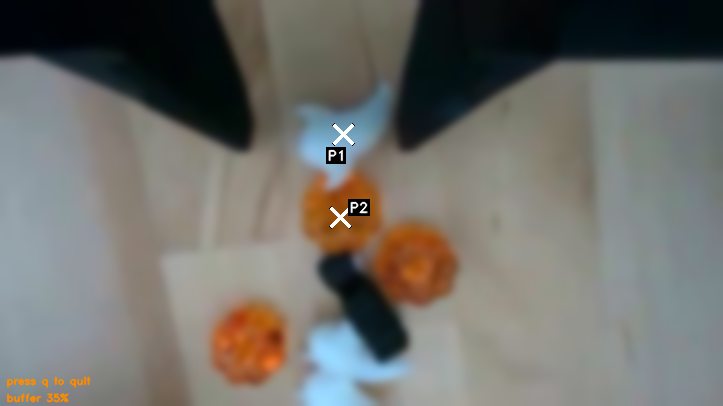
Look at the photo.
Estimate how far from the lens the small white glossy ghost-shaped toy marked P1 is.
about 10.3 cm
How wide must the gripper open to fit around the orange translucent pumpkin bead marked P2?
about 2.2 cm
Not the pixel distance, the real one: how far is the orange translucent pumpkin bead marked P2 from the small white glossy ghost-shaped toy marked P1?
about 2.3 cm
